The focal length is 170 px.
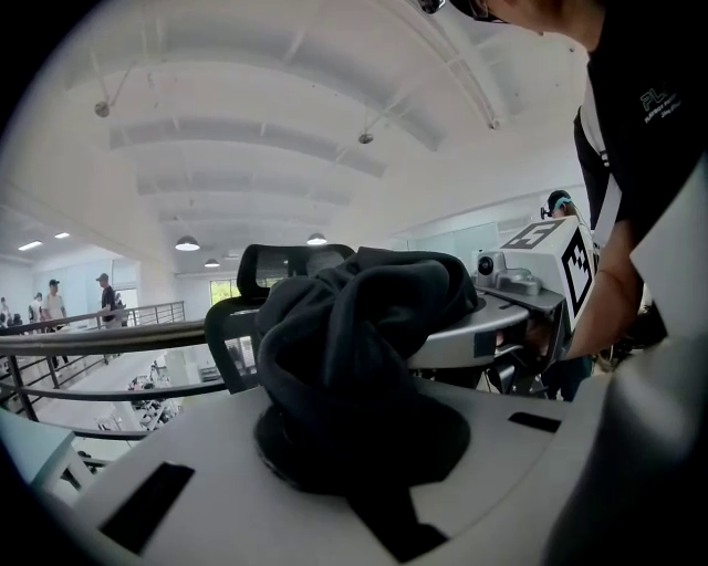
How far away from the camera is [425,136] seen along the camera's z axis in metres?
2.376

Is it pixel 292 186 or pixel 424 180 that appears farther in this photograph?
pixel 292 186

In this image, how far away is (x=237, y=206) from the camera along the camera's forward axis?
3731mm

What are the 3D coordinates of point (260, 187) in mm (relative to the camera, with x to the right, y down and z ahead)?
(-2315, -2355, 3467)

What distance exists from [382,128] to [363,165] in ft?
3.590

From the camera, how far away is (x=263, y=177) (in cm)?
320.8

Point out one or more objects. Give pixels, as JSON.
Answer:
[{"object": "dark fabric bag", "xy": [354, 332]}]

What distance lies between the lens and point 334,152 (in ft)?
9.700

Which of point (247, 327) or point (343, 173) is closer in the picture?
point (247, 327)

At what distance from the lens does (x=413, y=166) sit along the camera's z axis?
312.2 cm

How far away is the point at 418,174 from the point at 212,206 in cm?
511.3

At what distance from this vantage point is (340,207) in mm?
5021

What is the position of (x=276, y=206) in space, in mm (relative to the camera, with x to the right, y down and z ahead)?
(-2223, -2173, 4231)

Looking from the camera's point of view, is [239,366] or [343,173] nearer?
[239,366]

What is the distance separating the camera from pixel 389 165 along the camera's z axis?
350.6cm

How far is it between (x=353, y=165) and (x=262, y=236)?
3929mm

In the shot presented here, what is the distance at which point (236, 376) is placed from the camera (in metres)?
0.339

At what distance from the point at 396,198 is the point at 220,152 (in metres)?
3.911
